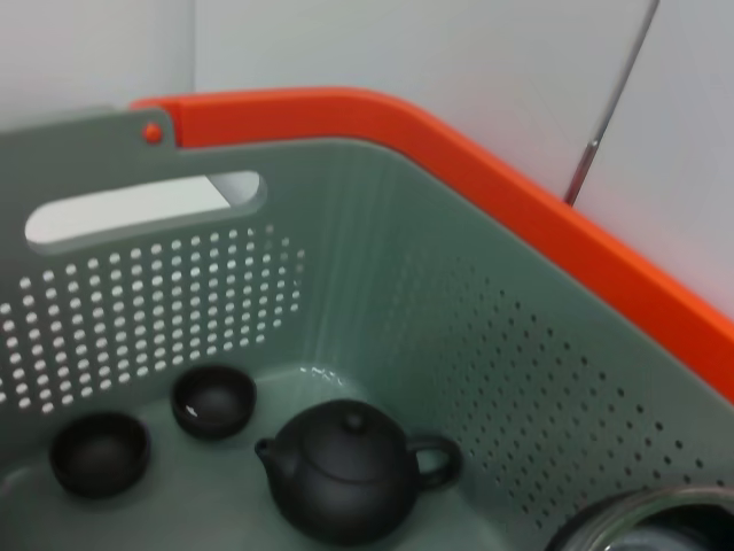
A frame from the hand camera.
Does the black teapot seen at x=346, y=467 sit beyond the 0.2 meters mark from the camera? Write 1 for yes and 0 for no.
1
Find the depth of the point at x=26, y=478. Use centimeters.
Somewhere near 36.9 centimeters.
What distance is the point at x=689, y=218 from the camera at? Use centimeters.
About 29.9 centimeters from the camera.
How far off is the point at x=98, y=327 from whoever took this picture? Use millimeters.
Estimated at 348 millimeters.
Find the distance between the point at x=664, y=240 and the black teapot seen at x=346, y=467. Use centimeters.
About 18.7 centimeters apart.
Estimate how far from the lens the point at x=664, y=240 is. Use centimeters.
The depth is 31.1 centimeters.
